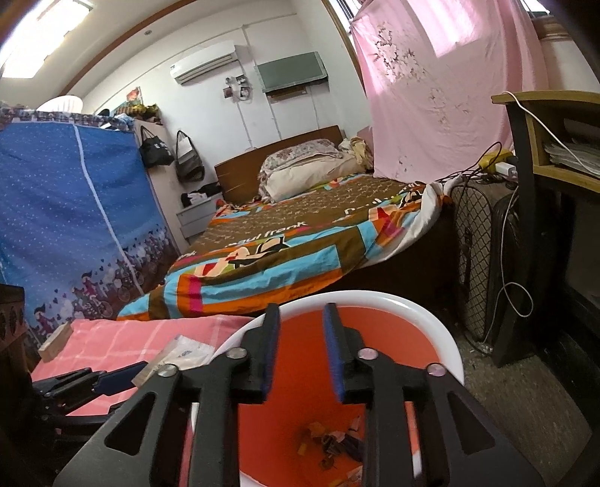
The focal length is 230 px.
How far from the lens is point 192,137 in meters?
2.222

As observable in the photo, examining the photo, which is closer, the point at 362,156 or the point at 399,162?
the point at 399,162

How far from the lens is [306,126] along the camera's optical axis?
2.272 m

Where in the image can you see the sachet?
(180, 354)

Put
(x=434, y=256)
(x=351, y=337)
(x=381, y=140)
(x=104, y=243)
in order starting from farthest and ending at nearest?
1. (x=381, y=140)
2. (x=104, y=243)
3. (x=434, y=256)
4. (x=351, y=337)

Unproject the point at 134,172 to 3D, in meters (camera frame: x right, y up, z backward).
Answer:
(-1.281, 0.608, -1.408)

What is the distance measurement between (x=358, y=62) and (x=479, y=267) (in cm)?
164.9

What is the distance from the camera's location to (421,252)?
55.9 cm

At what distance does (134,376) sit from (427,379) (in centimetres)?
19.6

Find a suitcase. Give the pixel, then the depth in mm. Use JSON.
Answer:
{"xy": [476, 262], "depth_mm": 481}

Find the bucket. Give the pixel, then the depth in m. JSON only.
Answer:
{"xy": [374, 296], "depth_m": 0.279}

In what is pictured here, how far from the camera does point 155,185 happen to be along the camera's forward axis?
1.763 m

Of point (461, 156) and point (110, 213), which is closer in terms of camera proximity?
point (461, 156)

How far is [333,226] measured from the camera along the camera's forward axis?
816 mm

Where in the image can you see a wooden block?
(54, 343)

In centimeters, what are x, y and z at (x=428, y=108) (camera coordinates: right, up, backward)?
(64.1, 69.5, -83.3)

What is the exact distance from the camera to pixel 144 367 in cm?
14.0

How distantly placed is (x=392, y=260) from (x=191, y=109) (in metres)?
2.696

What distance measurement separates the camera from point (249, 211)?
1.878 meters

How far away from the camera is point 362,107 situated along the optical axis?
1.594 meters

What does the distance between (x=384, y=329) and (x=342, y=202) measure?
975 mm
